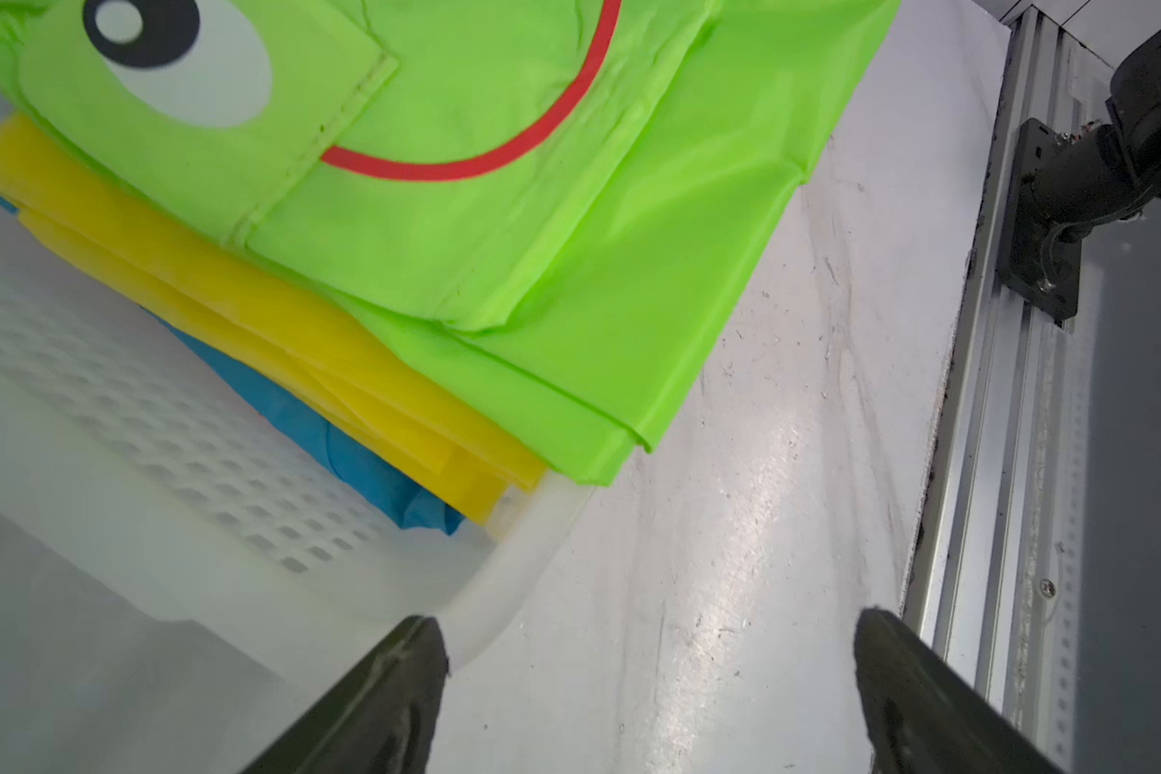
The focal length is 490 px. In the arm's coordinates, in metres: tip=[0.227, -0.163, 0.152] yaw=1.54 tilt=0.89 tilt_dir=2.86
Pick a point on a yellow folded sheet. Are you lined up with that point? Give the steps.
Yellow folded sheet: at (291, 340)
Where the gripper would land if lowered straight down: (540, 593)
Error right in the image: about -0.093 m
Error up in the image: about 0.074 m
Image right, in the arm's axes = (cos(yaw), sin(yaw)) = (cos(1.54), sin(1.54)) = (0.031, 1.000)
Image up, in the arm's axes = (-sin(yaw), cos(yaw)) = (-1.000, 0.031)
Move = error right * image right + error up * image up = -0.093 * (0.031, 1.000) + 0.074 * (-1.000, 0.031) = (-0.077, -0.091) m
Goal = tip + move = (0.227, -0.163) + (-0.077, -0.091) = (0.150, -0.254) m
Length of the move = sqrt((-0.077)^2 + (-0.091)^2) = 0.119 m
Lined up (within 0.02 m)? 0.119 >= 0.02, so no
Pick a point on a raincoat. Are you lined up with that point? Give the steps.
Raincoat: at (518, 143)
Where the gripper would land if lowered straight down: (540, 593)
Error right in the image: about -0.029 m
Error up in the image: about 0.132 m
Image right, in the arm's axes = (cos(yaw), sin(yaw)) = (cos(1.54), sin(1.54)) = (0.031, 1.000)
Image up, in the arm's axes = (-sin(yaw), cos(yaw)) = (-1.000, 0.031)
Move = error right * image right + error up * image up = -0.029 * (0.031, 1.000) + 0.132 * (-1.000, 0.031) = (-0.133, -0.025) m
Goal = tip + move = (0.227, -0.163) + (-0.133, -0.025) = (0.094, -0.188) m
Length of the move = sqrt((-0.133)^2 + (-0.025)^2) = 0.135 m
Lined up (within 0.02 m)? 0.135 >= 0.02, so no
